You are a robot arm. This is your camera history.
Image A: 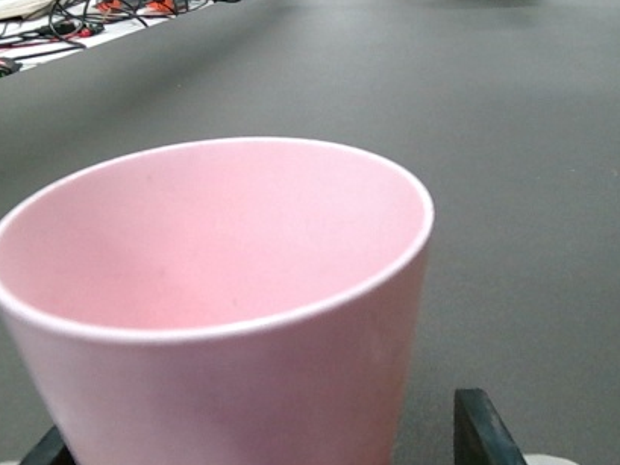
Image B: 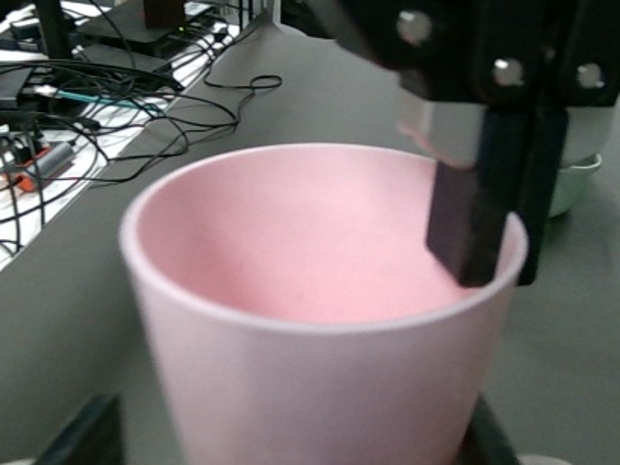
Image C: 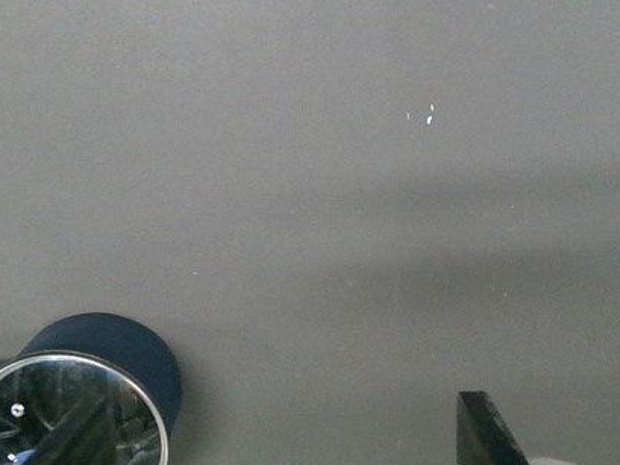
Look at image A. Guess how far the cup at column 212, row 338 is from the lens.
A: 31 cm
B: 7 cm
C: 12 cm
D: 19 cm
B
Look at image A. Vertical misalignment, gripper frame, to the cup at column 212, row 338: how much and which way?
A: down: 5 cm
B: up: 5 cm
B
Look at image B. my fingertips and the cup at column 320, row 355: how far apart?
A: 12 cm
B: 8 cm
B
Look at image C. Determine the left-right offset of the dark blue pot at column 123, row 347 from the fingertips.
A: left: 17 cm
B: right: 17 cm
A
